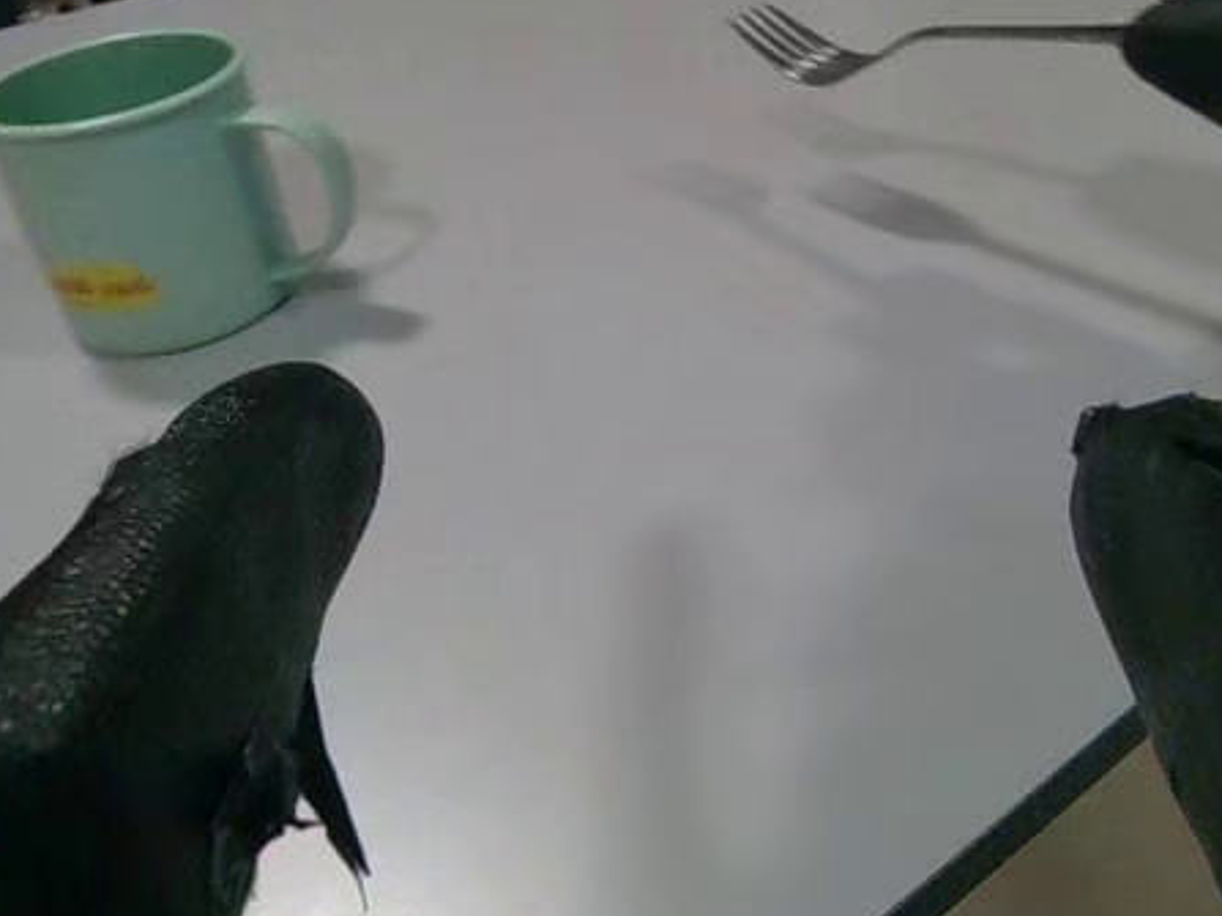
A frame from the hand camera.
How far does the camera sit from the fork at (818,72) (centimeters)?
Looks like 43.8 cm.
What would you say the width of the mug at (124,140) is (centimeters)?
Around 8.8 cm, I'd say.
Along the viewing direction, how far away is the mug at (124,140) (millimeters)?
300 mm from the camera.
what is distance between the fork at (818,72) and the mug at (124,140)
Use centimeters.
roughly 25.8 cm
